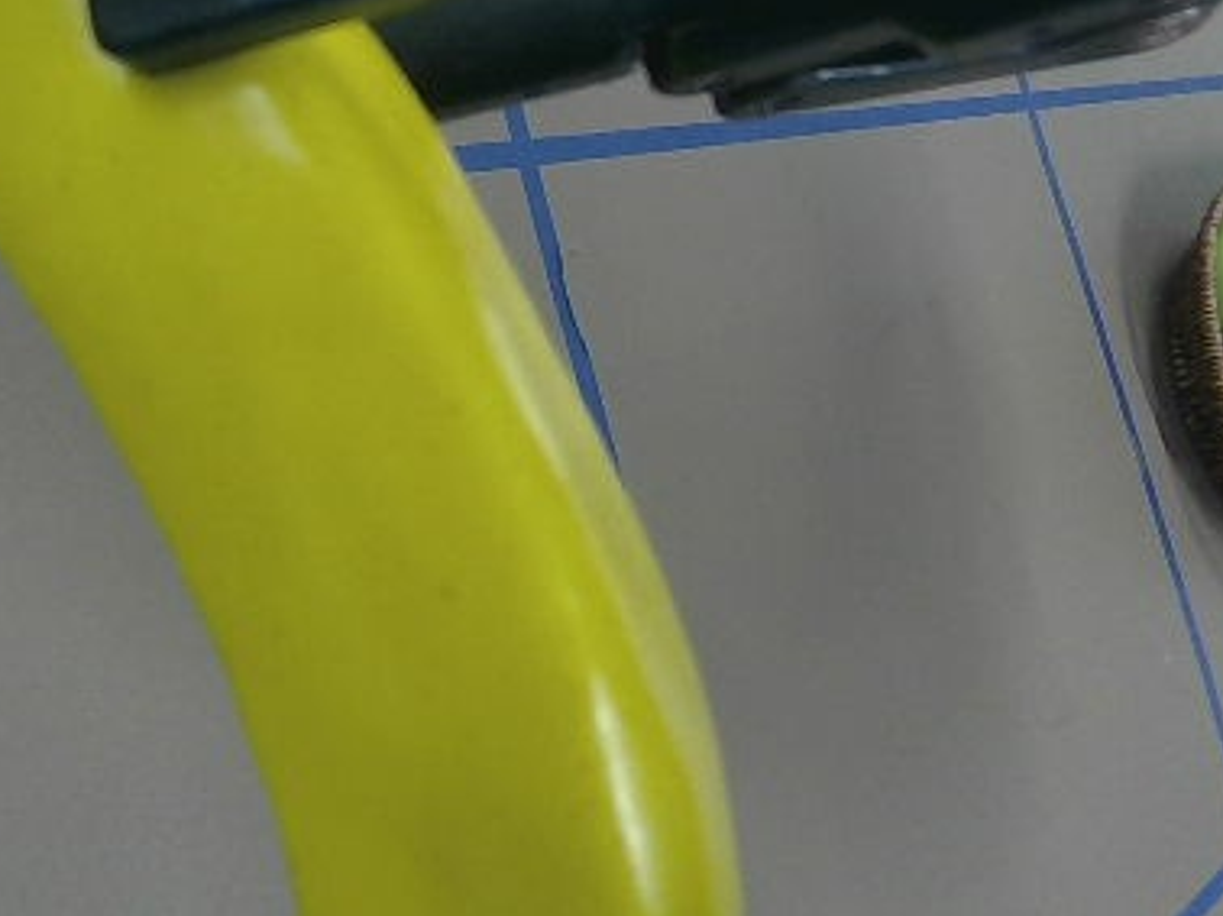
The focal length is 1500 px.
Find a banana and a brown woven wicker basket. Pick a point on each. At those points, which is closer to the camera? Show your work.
Banana: pixel (253, 247), depth ≈ 12.0 cm
Brown woven wicker basket: pixel (1201, 377), depth ≈ 83.9 cm
Compare the depths: 12.0 < 83.9
Answer: banana
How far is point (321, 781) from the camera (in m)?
0.13
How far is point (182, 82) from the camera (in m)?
0.12
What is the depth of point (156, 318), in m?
0.12
